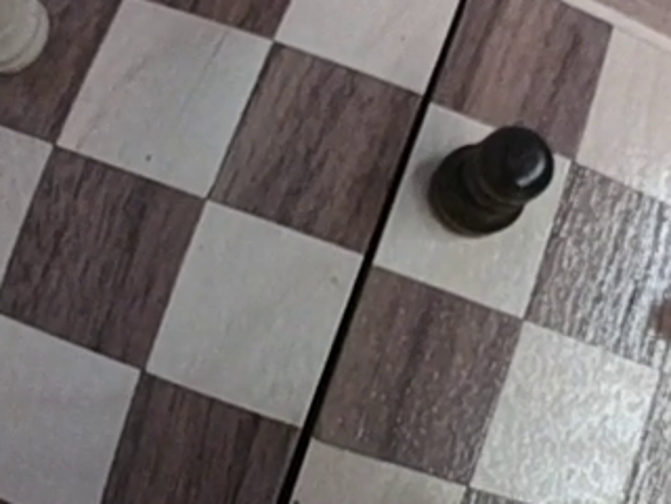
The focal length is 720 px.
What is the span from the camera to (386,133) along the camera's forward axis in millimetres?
123

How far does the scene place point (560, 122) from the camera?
12.5 centimetres

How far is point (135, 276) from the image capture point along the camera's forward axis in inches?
4.61

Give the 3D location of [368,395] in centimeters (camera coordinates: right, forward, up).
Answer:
(0.5, 11.7, -2.4)

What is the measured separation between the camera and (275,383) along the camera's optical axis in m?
0.116

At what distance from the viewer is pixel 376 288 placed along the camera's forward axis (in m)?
0.119

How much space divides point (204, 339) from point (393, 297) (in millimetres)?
32

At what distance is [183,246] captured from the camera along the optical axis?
0.118 meters

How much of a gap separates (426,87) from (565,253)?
0.127 feet

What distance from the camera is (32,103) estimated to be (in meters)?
0.120

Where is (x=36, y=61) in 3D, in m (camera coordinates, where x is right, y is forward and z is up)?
(-0.055, 0.121, 0.035)

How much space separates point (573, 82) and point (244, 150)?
2.42 inches

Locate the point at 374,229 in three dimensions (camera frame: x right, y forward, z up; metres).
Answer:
(0.007, 0.120, 0.004)

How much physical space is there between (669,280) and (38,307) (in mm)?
113

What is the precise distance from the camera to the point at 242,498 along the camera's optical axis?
4.48 inches

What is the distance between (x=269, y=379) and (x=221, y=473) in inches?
0.70

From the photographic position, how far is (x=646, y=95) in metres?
0.127

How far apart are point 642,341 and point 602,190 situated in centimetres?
2.9
